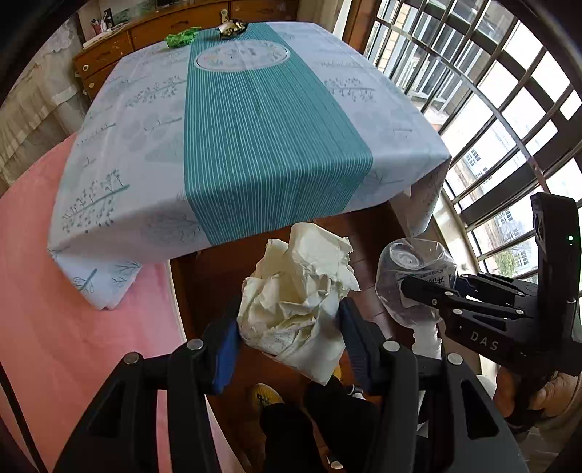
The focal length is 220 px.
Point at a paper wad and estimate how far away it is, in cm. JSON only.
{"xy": [301, 287], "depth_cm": 9.8}
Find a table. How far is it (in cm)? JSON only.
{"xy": [254, 120], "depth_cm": 26.3}
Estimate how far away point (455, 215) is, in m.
0.666
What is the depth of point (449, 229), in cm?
65.9
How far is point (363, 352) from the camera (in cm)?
7.7
